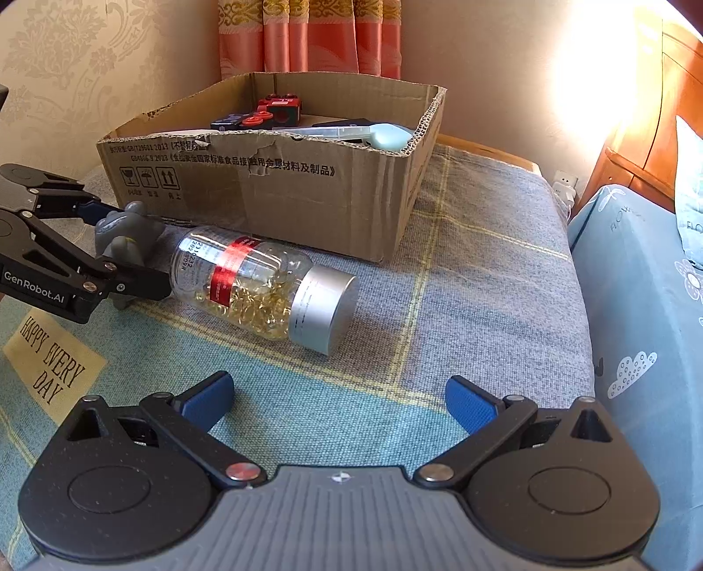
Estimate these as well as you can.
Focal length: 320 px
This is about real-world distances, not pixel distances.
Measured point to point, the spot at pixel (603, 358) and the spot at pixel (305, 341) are 66.2 cm apart.
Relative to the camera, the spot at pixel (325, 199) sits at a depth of 17.5 cm.
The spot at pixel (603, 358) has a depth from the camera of 49.9 cm.
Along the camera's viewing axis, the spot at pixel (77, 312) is 11.3 cm out.
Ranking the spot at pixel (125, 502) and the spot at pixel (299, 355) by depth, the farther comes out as the spot at pixel (299, 355).
